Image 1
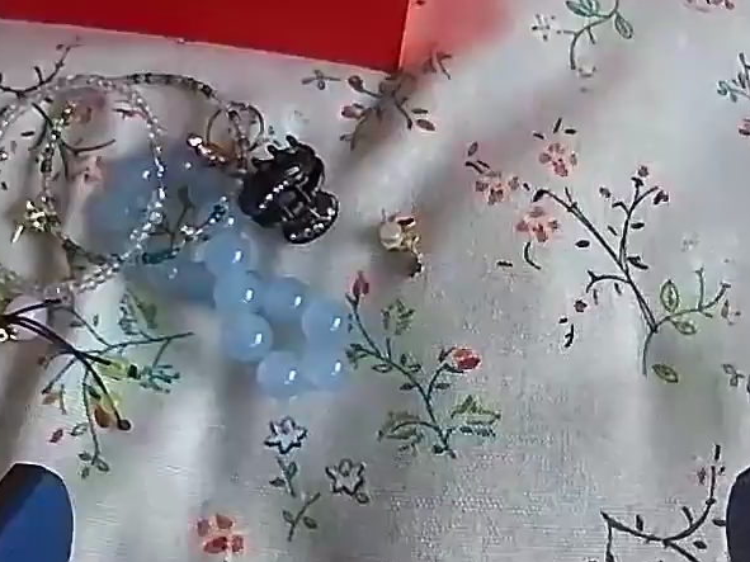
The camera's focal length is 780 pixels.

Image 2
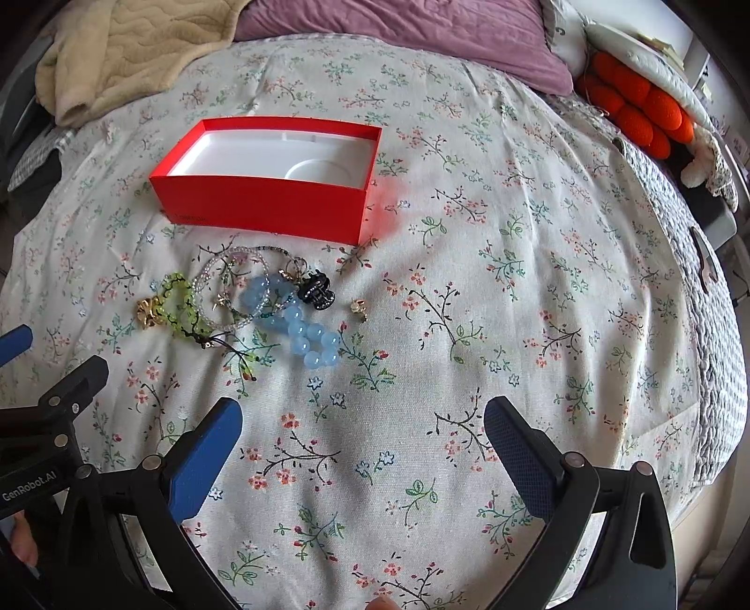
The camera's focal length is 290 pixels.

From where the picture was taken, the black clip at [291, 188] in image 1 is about 197 mm away.
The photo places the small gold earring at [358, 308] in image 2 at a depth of 196 mm.
